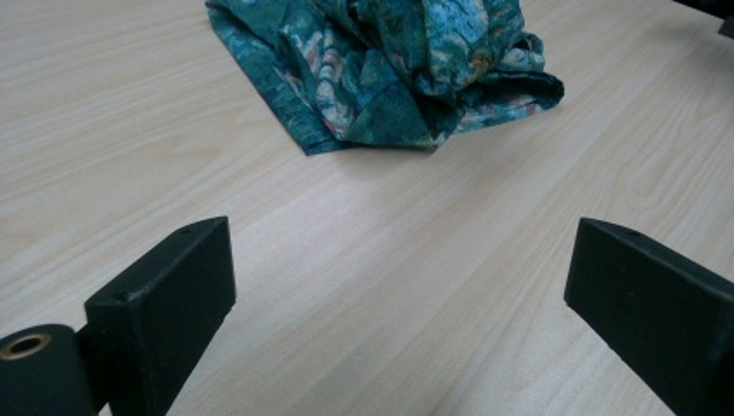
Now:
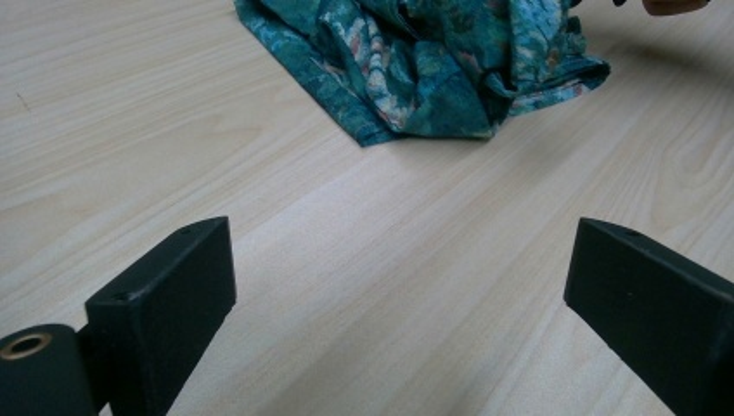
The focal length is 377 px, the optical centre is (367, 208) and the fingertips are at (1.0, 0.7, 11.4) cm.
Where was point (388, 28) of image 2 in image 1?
[344, 38]
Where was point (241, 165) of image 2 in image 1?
[196, 186]
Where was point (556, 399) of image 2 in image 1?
out of view
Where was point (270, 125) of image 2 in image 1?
[229, 147]
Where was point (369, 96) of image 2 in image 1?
[317, 105]
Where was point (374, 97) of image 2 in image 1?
[321, 107]
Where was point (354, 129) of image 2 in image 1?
[300, 137]
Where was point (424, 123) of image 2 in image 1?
[366, 132]
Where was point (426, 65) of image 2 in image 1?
[366, 75]
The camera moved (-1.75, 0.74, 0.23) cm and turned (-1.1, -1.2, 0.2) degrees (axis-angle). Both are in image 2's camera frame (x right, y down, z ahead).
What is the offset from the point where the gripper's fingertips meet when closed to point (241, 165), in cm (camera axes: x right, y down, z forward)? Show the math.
Match in image 1: (196, 186)
Lens distortion: small
Without the rotation = (196, 186) rotated by (1.1, 1.2, -0.2) degrees = (205, 180)
Shift in x = 205 - 241 = -36 px
Pixels from centre = 205 - 367 = -162 px
Depth = (focal length · move right - pixels from centre · move ahead) / shift = (377 · (-1.75) - (-162) · 0.23) / (-36) = (-659.75 - (-37.26)) / (-36) = -622.49 / (-36) = 17.3 cm
Right of the camera = (x - centre x) · depth / focal length = (241 - 367) · 17.3 / 377 = -5.8 cm
Down from the camera = (y - centre y) · depth / focal length = (165 - 208) · 17.3 / 377 = -2.0 cm
From the fingertips = (right, down, depth) - fingertips = (-5.8, -2.0, 17.3) - (1.0, 0.7, 11.4) = (-6.8, -2.7, 5.9) cm
Between the fingers? no
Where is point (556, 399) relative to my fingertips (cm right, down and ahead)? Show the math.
Match in image 1: out of view, so can't triangulate
Depth ≈ 12.4 cm
Right of the camera = (x - centre x) · depth / focal length = (556 - 367) · 12.4 / 377 = 6.2 cm
Down from the camera = (y - centre y) · depth / focal length = (399 - 208) · 12.4 / 377 = 6.3 cm
From the fingertips = (right, down, depth) - fingertips = (6.2, 6.3, 12.4) - (1.0, 0.7, 11.4) = (5.2, 5.6, 1.0) cm
Between the fingers? no
